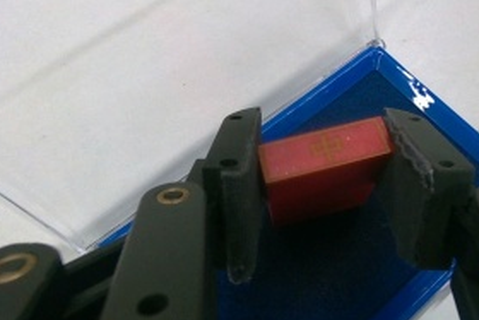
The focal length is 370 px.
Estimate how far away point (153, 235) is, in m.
0.062
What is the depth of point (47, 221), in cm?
14.2
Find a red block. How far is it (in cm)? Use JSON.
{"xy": [325, 168], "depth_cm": 8.1}
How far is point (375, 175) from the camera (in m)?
0.095
